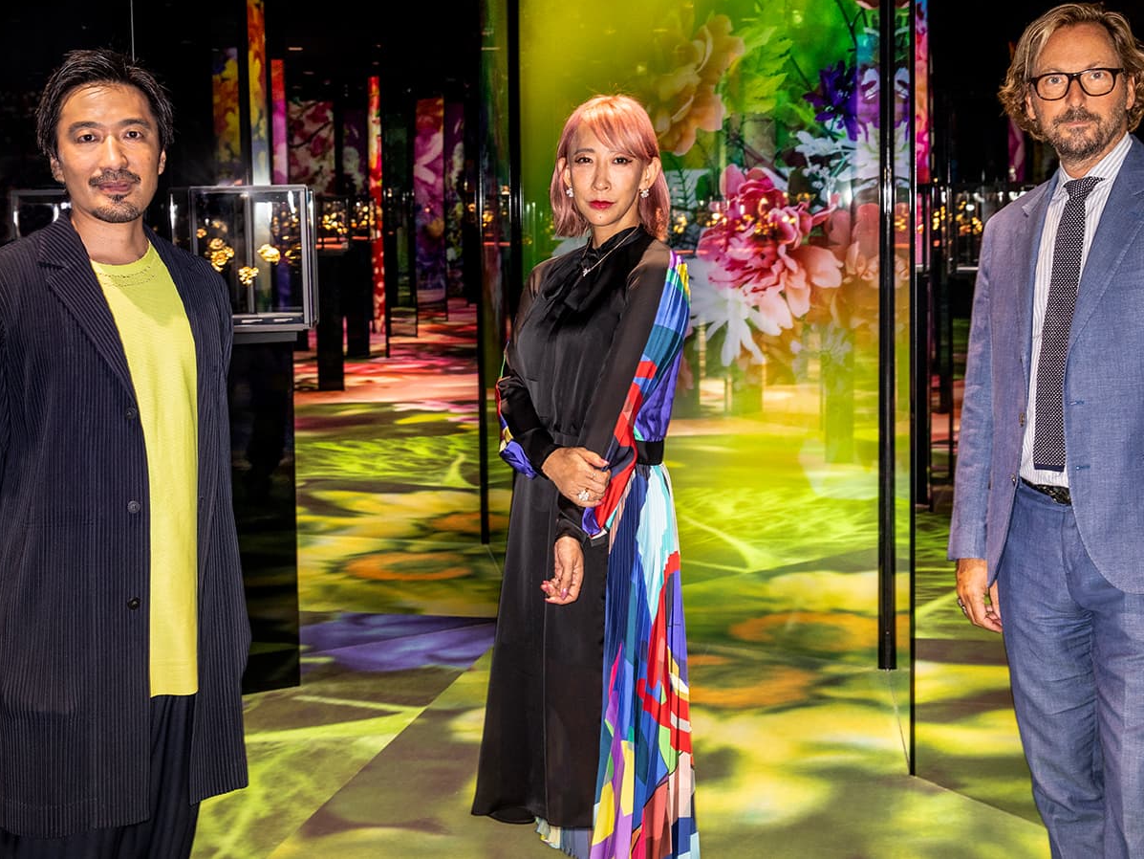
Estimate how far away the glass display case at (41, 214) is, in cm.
365.2
